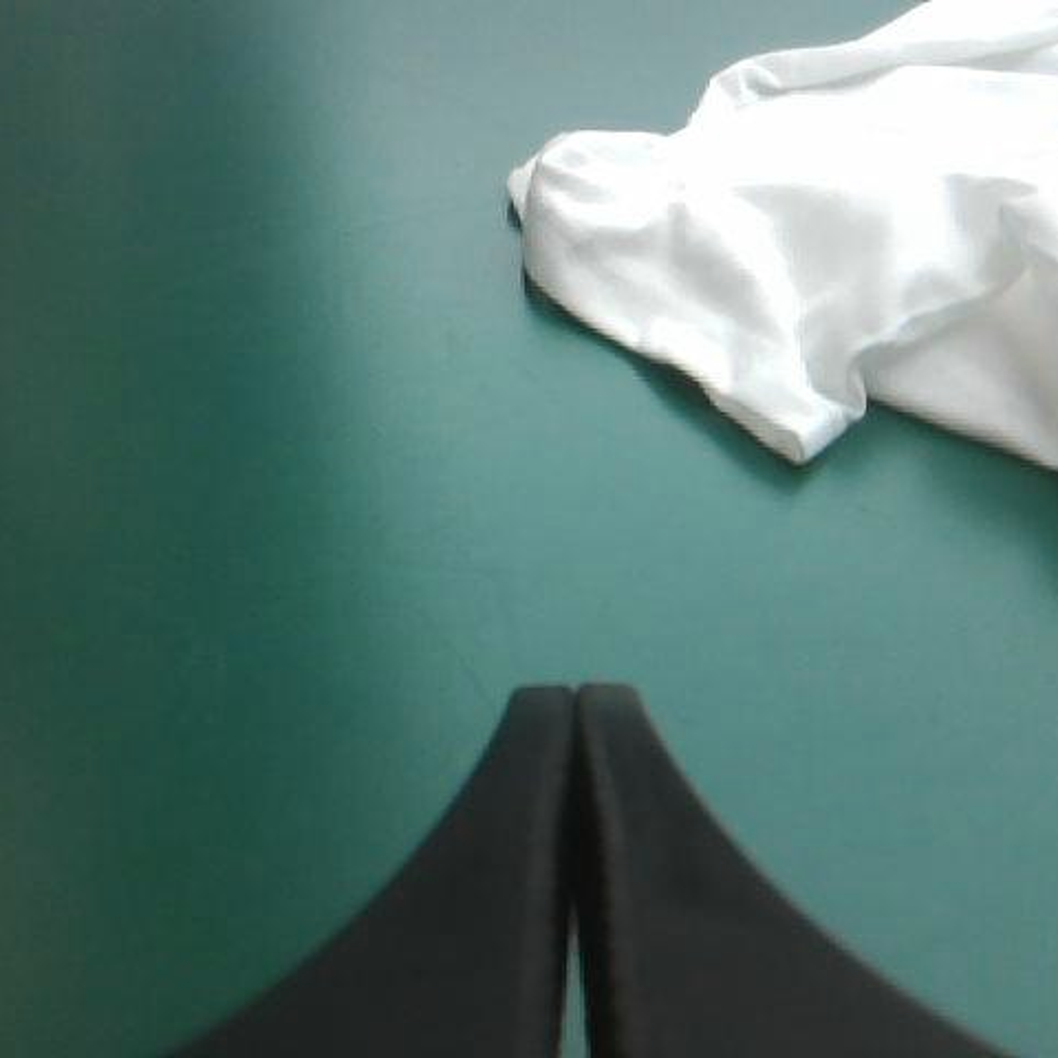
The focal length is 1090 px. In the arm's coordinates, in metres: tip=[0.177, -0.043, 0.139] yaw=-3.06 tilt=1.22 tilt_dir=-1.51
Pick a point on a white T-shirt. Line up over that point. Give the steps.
White T-shirt: pixel (992, 219)
Going straight down, the gripper lands at: (572, 1054)
Offset right in the image ≈ 0.115 m
Offset up in the image ≈ 0.194 m
Image right, in the arm's axes = (cos(yaw), sin(yaw)) = (cos(-3.06), sin(-3.06)) = (-0.997, -0.082)
Image up, in the arm's axes = (-sin(yaw), cos(yaw)) = (0.082, -0.997)
Move = offset right × image right + offset up × image up = 0.115 × (-0.997, -0.082) + 0.194 × (0.082, -0.997) = (-0.099, -0.203) m
New position = tip + move = (0.177, -0.043) + (-0.099, -0.203) = (0.078, -0.246) m
Distance to move = √((-0.099)² + (-0.203)²) = 0.226 m
Already lined up (within 0.02 m)? 0.226 ≥ 0.02, so no
